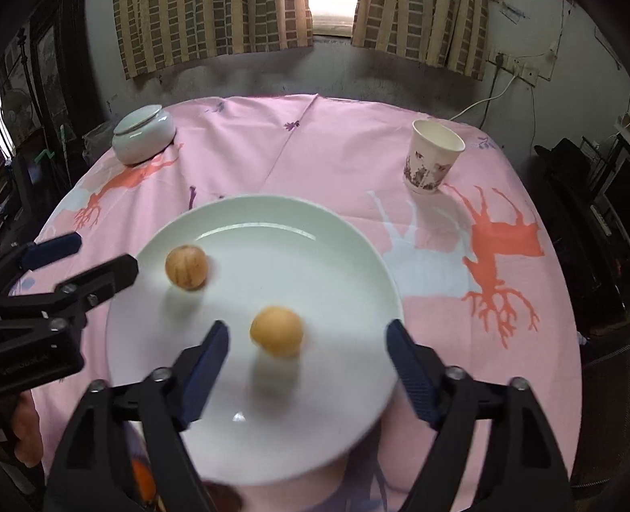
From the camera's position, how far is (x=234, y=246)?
241mm

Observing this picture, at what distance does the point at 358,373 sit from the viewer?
0.170m

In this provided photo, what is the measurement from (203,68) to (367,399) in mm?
1248

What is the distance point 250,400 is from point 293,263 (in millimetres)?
129

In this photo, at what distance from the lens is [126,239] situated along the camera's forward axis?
0.254 metres

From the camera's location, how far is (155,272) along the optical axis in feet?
0.697

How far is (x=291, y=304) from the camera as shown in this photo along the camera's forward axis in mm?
210

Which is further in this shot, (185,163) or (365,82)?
(365,82)

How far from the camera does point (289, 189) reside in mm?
304

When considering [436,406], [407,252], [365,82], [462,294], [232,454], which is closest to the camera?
[436,406]

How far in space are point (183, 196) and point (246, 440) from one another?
295 millimetres

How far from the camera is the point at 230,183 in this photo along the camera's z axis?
0.314m

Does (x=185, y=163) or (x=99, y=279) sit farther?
(x=185, y=163)

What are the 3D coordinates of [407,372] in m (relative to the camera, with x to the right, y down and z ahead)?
(0.037, 0.046, 0.085)

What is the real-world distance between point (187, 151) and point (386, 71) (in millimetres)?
813

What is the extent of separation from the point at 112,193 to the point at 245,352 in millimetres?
379

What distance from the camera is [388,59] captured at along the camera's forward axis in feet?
2.235

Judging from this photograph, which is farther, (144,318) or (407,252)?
(407,252)

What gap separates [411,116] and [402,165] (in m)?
0.200

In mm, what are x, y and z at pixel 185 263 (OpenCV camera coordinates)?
(-113, 6, 196)

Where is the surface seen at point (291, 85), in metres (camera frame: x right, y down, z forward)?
(-0.094, -0.704, 0.847)

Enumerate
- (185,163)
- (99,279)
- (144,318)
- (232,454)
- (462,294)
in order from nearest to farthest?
(99,279)
(232,454)
(144,318)
(462,294)
(185,163)

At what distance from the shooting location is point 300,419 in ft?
0.508
